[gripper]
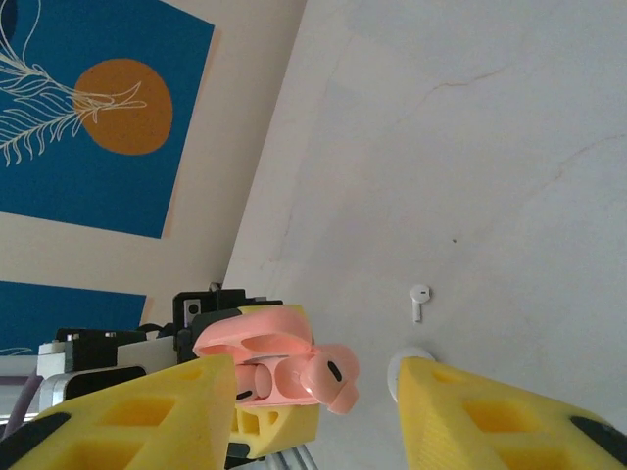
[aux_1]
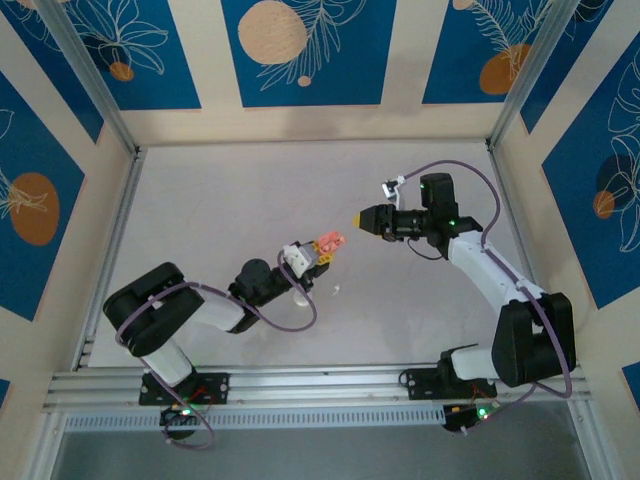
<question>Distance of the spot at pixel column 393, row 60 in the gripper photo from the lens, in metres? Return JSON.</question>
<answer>{"estimate_m": 0.429}</answer>
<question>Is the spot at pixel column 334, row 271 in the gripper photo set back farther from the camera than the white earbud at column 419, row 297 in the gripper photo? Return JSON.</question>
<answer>{"estimate": true}</answer>
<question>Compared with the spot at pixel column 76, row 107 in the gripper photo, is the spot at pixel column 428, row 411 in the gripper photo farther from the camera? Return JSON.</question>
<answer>{"estimate": false}</answer>
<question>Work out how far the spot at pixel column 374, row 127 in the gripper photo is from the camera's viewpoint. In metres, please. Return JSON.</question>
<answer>{"estimate_m": 0.436}</answer>
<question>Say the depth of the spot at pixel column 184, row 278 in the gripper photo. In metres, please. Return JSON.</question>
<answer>{"estimate_m": 0.805}</answer>
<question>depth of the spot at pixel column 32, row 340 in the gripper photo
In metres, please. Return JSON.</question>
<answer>{"estimate_m": 0.711}</answer>
